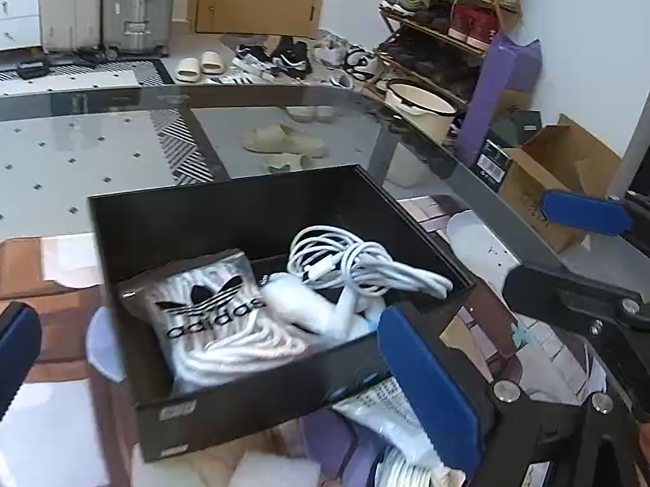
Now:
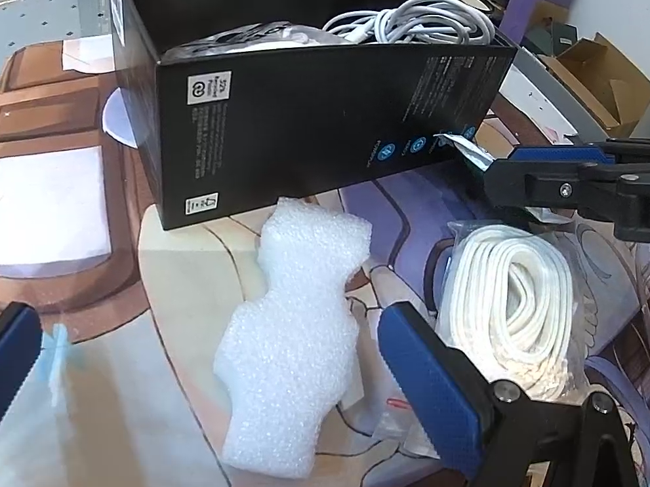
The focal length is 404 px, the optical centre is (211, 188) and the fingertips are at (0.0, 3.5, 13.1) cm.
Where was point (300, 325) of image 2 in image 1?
out of view
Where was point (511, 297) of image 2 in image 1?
out of view
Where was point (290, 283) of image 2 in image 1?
out of view
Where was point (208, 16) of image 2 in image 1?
[182, 233]
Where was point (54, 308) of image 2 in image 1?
out of view
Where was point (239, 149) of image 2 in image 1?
[205, 421]
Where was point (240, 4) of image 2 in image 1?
[210, 227]
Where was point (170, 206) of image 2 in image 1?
[149, 453]
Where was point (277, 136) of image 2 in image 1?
[241, 410]
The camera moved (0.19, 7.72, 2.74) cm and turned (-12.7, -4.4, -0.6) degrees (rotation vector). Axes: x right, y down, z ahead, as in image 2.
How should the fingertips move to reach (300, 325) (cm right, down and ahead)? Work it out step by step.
In image 1: out of view, so can't triangulate
Estimated depth ~ 11.1 cm
Right of the camera ~ 2.6 cm
Down from the camera ~ 4.0 cm
From the fingertips = (right, down, depth) - fingertips = (2.6, 4.0, 11.1) - (0.0, 3.5, 13.1) = (2.6, 0.5, -2.0) cm
Between the fingers? maybe
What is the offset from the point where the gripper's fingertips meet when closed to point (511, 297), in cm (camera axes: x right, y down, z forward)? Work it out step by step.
In image 1: out of view, so can't triangulate
Estimated depth ~ 11.2 cm
Right of the camera ~ 10.8 cm
Down from the camera ~ 4.0 cm
From the fingertips = (right, down, depth) - fingertips = (10.8, 4.0, 11.2) - (0.0, 3.5, 13.1) = (10.8, 0.5, -1.9) cm
Between the fingers? no
